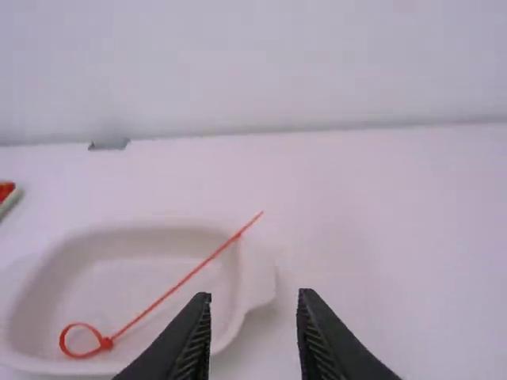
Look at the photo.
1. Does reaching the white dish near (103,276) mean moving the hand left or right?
left
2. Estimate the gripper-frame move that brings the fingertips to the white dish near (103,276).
left 15.2 cm, down 13.6 cm, forward 17.0 cm
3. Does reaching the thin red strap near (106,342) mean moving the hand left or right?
left
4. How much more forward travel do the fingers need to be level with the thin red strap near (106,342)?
10.1 cm
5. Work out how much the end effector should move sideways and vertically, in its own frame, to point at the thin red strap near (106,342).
left 12.1 cm, down 14.5 cm
